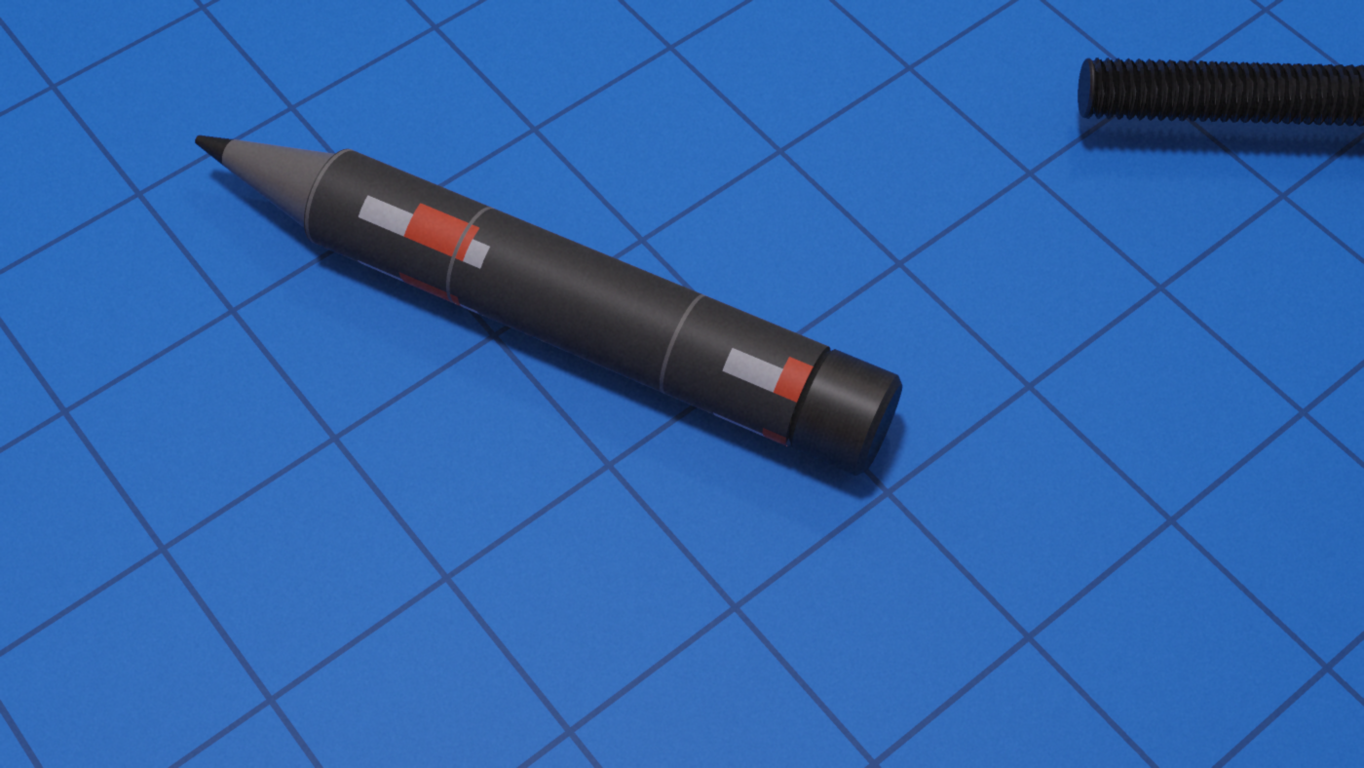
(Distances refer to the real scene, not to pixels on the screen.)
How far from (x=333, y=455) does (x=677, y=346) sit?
53 mm

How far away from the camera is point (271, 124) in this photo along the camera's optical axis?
28.3 centimetres

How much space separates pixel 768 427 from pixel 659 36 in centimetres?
8.4

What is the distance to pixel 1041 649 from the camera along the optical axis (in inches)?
9.28

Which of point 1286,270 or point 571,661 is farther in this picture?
point 1286,270

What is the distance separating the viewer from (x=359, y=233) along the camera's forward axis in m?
0.256

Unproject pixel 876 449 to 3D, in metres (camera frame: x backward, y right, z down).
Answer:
(-0.247, 0.028, 0.010)

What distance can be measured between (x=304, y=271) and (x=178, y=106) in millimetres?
41

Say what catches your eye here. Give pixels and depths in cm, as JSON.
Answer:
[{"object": "marker", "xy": [579, 299], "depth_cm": 24.7}]

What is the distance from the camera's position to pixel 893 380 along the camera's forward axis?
0.791 ft

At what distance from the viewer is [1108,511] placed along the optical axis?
247mm

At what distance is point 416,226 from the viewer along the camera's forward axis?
0.832ft

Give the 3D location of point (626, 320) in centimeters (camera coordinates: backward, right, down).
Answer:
(-24.6, -0.8, -0.9)

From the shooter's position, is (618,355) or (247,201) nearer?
(618,355)

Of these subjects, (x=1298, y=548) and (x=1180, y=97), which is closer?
(x=1298, y=548)

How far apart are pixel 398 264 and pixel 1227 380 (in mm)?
126

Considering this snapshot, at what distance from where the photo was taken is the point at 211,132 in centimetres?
28.2

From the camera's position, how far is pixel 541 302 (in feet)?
0.817
